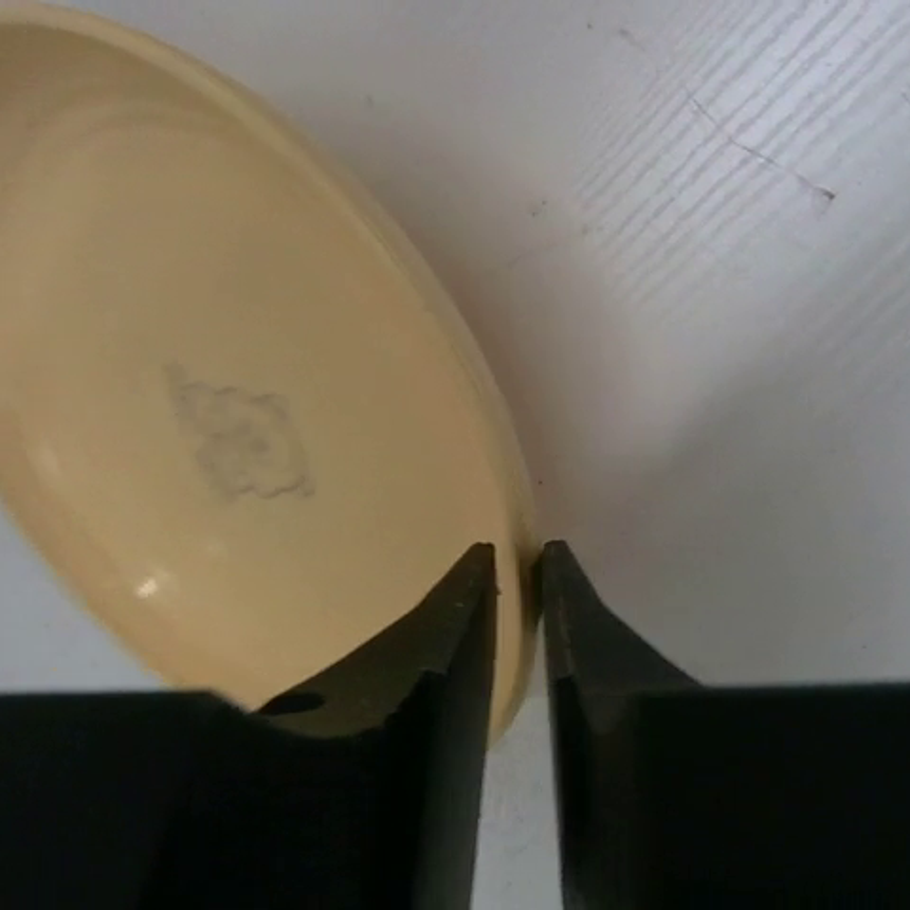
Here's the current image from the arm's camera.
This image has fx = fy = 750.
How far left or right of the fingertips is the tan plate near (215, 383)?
Left 7.9 cm.

